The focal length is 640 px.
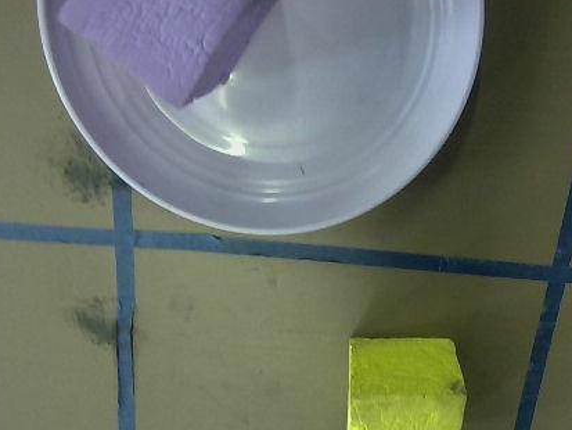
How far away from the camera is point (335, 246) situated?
1.149ft

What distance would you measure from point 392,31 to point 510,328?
0.587ft

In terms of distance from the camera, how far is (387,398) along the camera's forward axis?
0.31 metres

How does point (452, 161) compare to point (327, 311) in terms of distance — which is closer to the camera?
point (452, 161)

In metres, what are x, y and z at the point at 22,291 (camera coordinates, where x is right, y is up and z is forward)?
(-0.148, -0.044, 0.376)

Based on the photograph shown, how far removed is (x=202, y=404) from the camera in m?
0.39

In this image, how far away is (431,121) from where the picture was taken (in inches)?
11.99

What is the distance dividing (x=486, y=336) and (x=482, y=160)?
10.5 centimetres

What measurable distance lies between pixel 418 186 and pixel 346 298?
7.6 cm

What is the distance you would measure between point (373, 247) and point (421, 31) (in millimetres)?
116

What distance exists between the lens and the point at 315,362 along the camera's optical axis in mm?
375

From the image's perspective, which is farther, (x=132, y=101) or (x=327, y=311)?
(x=327, y=311)

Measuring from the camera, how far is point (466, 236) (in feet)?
1.12

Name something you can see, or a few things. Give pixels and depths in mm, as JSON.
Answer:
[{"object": "yellow block", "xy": [407, 415], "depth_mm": 313}]

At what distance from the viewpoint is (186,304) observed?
37.0 cm

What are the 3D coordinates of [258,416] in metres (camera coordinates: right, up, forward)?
(-0.017, -0.123, 0.391)

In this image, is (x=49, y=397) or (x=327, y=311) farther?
(x=49, y=397)

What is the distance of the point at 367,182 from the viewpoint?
31.9cm
